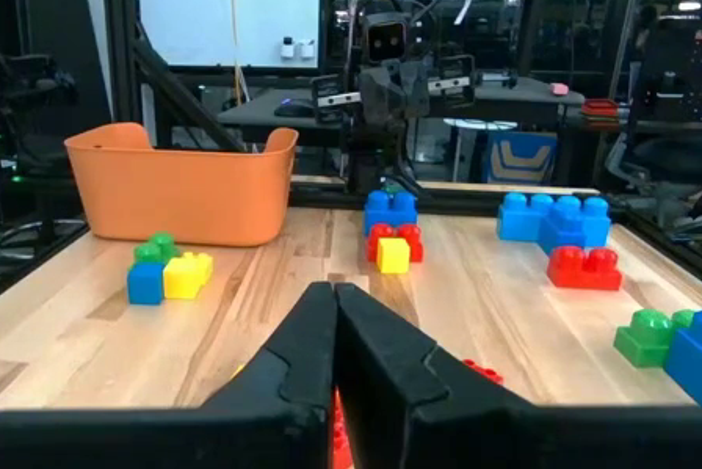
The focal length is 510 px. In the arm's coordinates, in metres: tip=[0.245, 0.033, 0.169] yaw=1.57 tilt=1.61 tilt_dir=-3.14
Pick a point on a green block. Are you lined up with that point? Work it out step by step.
Green block: pixel (644, 338)
Spot straight below the gripper: below the image
Offset right in the image ≈ 0.277 m
Offset up in the image ≈ 0.254 m
Image right, in the arm's axes = (cos(yaw), sin(yaw)) = (cos(1.57), sin(1.57)) = (0.001, 1.000)
Image up, in the arm's axes = (-sin(yaw), cos(yaw)) = (-1.000, 0.001)
Move = offset right × image right + offset up × image up = 0.277 × (0.001, 1.000) + 0.254 × (-1.000, 0.001) = (-0.254, 0.277) m
Goal = tip + move = (0.245, 0.033) + (-0.254, 0.277) = (-0.009, 0.310) m
Distance to move = √((-0.254)² + 0.277²) = 0.376 m
Lined up (within 0.02 m)? 0.376 ≥ 0.02, so no
